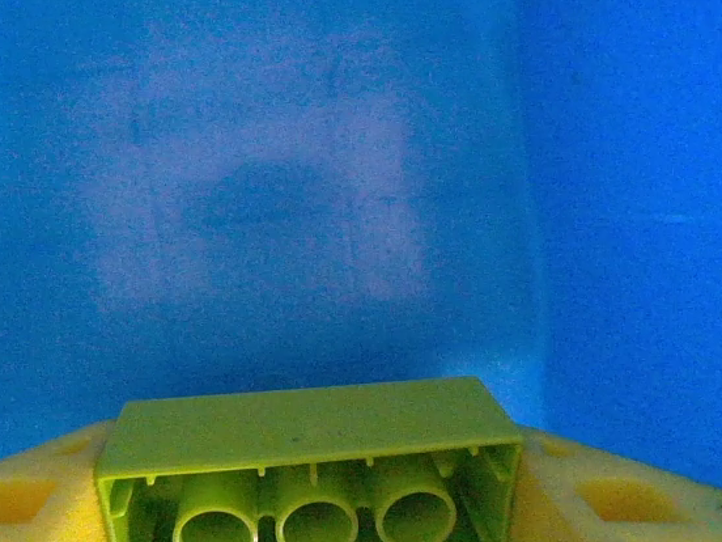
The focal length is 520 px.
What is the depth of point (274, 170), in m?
0.11
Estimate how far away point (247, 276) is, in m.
0.11
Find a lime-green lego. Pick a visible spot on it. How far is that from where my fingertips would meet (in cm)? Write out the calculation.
Where the fingertips would meet: pixel (313, 455), depth ≈ 9.3 cm
Lime-green lego: pixel (370, 478), depth ≈ 8.3 cm
Ahead = object depth - fingertip depth = 8.3 - 9.3 = -1.0 cm
Right of the fingertips ≈ 0.9 cm
Down from the fingertips ≈ 0.0 cm
Straight-line distance = √(ahead² + right² + down²) = √((-1.0)² + 0.9² + 0.0²) = 1.3 cm
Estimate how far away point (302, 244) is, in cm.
11.1
